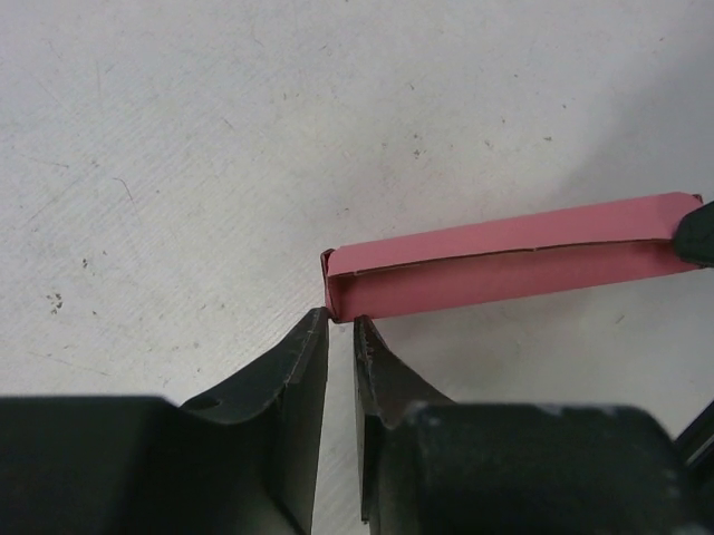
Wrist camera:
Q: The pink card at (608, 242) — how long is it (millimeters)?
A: 110 millimeters
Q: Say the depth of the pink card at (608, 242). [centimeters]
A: 13.4 centimeters
